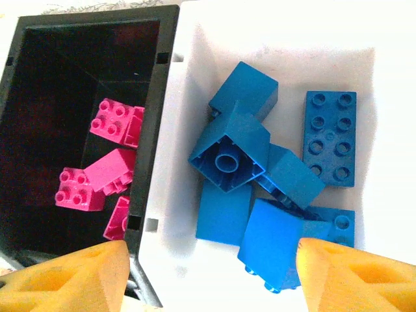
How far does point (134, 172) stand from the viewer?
0.429ft

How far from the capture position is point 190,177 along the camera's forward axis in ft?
0.492

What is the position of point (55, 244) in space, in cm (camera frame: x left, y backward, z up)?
(12.4, -20.2, -7.1)

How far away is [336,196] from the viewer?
0.570 feet

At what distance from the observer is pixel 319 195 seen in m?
0.176

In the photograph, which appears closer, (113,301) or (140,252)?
(113,301)

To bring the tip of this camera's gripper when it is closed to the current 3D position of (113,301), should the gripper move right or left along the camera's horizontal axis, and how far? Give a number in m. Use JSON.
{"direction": "left", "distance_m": 0.032}

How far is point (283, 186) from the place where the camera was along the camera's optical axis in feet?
0.449

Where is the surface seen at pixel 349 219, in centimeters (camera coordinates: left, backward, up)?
(-8.5, -15.2, -3.8)

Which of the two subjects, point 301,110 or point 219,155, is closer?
point 219,155

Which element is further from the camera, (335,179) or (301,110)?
(301,110)

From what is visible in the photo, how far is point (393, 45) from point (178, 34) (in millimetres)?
109

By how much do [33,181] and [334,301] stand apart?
20.2 centimetres

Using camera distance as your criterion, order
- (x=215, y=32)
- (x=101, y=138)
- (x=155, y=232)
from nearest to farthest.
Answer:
1. (x=155, y=232)
2. (x=215, y=32)
3. (x=101, y=138)

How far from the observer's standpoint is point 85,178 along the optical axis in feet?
0.645

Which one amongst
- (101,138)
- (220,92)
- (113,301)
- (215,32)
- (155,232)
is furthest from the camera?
(101,138)

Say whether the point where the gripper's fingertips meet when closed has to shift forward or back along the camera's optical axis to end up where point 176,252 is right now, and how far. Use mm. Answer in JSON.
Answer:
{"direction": "forward", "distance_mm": 47}

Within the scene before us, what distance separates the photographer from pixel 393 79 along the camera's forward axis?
12.2 cm

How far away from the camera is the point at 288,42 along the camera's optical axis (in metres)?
0.147

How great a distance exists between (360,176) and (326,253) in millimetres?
102

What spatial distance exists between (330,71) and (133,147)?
0.500ft

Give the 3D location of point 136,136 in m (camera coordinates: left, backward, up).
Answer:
(0.058, -0.202, 0.016)

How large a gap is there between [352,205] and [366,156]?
36 mm

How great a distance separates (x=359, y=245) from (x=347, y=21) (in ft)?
0.408

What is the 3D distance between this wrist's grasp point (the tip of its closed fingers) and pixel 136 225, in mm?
49

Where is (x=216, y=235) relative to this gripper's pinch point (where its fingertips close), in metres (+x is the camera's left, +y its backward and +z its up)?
(-0.003, -0.064, -0.014)

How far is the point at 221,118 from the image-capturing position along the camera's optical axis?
15.1 centimetres
